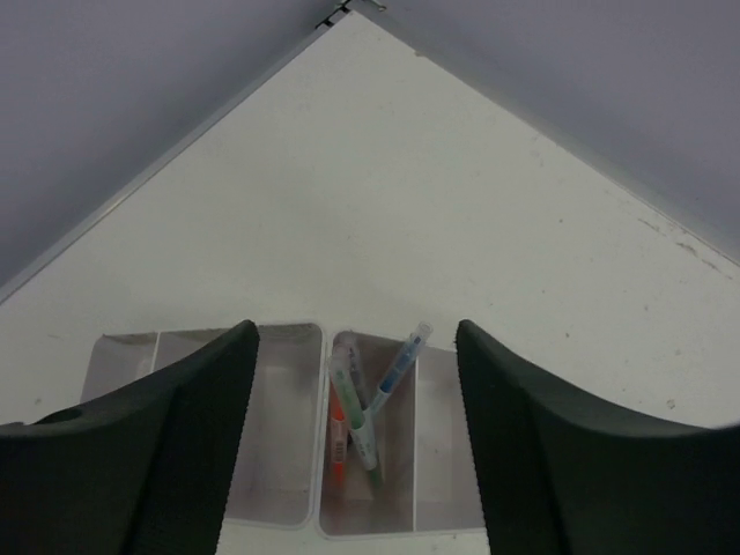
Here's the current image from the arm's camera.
The distance between the lens and the blue pen seen at <399, 368> is 24.6 cm.
A string stretched from the spot at pixel <419, 227> to the green pen seen at <353, 411> would measure 20.6 cm.
The spot at pixel <572, 287> appears at a camera distance of 39.6 cm.
The nearer to the camera, of the spot at pixel <615, 239> and the green pen seen at <353, 411>, is the green pen seen at <353, 411>.
